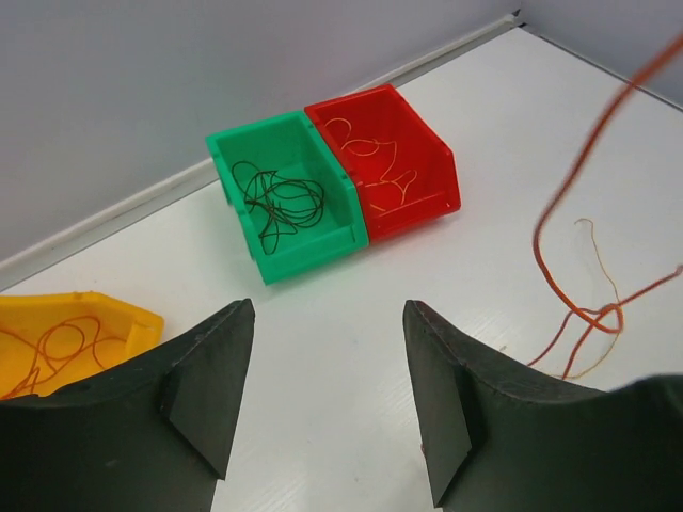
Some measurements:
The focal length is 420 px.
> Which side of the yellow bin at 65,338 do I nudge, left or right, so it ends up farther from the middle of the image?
right
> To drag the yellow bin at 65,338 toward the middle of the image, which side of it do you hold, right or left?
right
